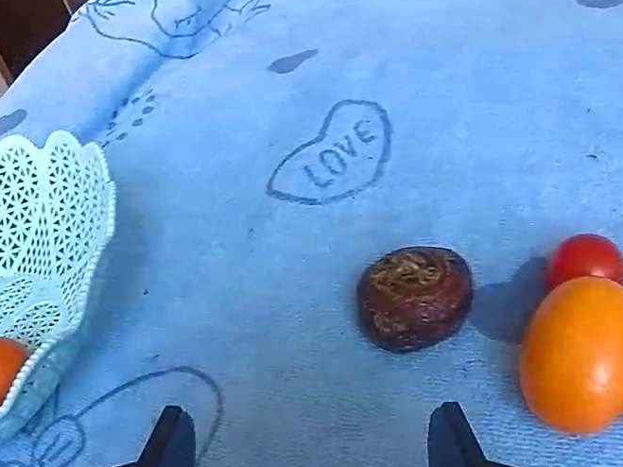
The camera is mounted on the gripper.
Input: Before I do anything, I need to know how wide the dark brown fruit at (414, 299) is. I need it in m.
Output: about 0.038 m
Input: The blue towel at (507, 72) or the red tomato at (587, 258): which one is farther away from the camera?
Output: the blue towel
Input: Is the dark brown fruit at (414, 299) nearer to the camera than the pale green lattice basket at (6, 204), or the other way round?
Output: the dark brown fruit
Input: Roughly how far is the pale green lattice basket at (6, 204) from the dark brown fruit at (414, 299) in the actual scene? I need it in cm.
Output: about 25.1 cm
